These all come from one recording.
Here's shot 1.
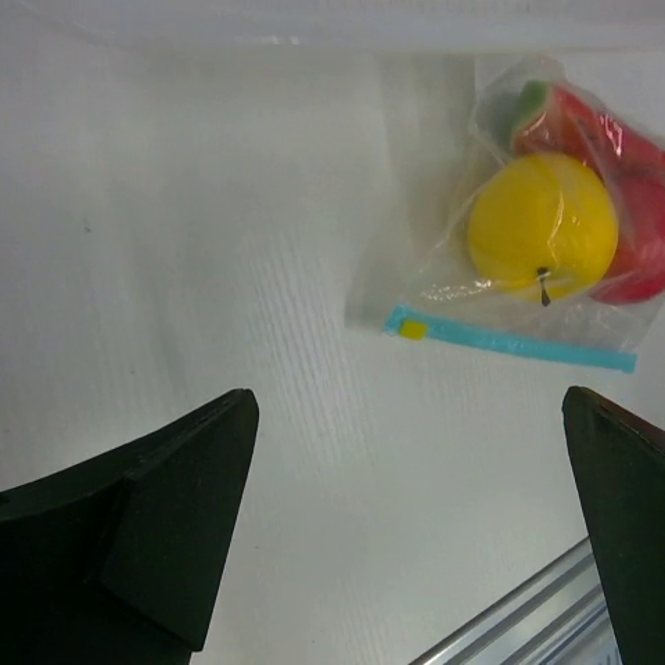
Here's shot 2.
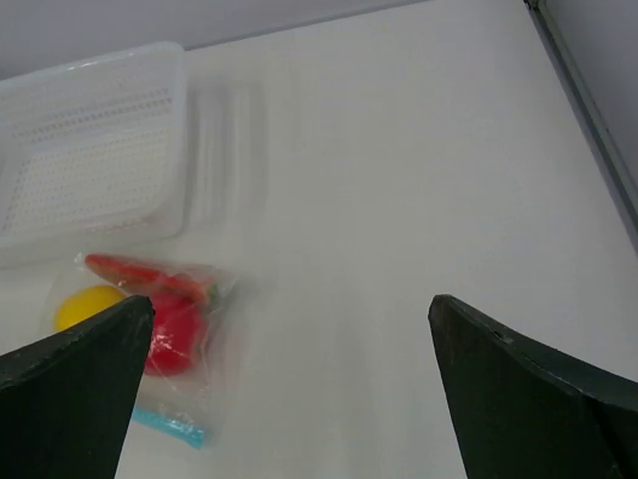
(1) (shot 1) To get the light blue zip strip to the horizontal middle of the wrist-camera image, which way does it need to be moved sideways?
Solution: left
